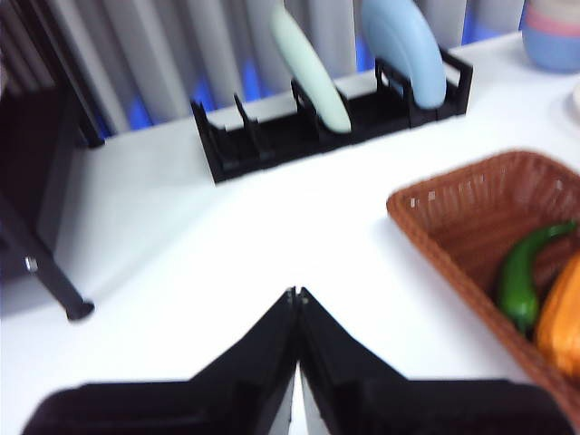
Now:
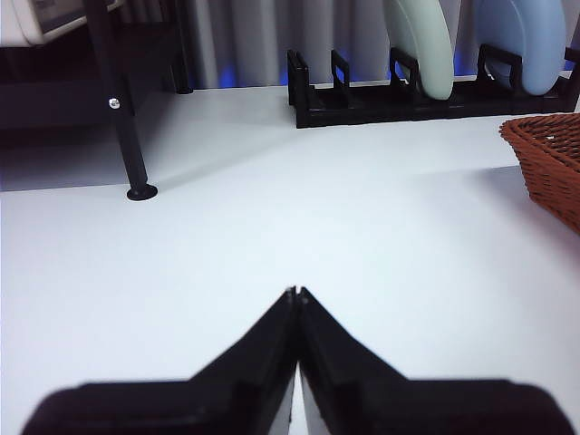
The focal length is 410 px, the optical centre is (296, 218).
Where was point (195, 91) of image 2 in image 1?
[107, 140]
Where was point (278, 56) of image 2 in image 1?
[184, 86]
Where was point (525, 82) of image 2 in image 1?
[417, 100]
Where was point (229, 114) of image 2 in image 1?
[147, 172]
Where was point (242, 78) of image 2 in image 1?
[152, 113]
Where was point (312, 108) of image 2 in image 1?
[225, 163]
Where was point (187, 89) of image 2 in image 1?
[98, 139]
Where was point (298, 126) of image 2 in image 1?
[216, 180]
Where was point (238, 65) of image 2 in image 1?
[145, 101]
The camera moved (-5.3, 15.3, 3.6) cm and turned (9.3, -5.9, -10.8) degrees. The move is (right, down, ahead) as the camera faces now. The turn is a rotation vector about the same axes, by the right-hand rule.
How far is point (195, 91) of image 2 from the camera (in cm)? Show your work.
Match in image 1: (107, 140)
Lens distortion: small
Corrected for the turn = (107, 140) rotated by (-9.3, 5.9, 10.8) degrees = (170, 181)
Parallax in y = 181 − 91 = 90 px
Pixels from centre = 181 − 218 = -37 px
Depth = (focal length × move down − pixels from centre × move ahead) / parallax = (410 × 15.3 − (-37) × 3.6) / 90 = (6273 − (-133.2)) / 90 = 6406.2 / 90 = 71.2 cm
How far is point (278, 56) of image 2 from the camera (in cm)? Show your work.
Match in image 1: (184, 86)
Lens distortion: small
Corrected for the turn = (184, 86) rotated by (-9.3, 5.9, 10.8) degrees = (251, 144)
Parallax in y = 144 − 56 = 88 px
Pixels from centre = 144 − 218 = -74 px
Depth = (focal length × move down − pixels from centre × move ahead) / parallax = (410 × 15.3 − (-74) × 3.6) / 88 = (6273 − (-266.4)) / 88 = 6539.4 / 88 = 74.3 cm
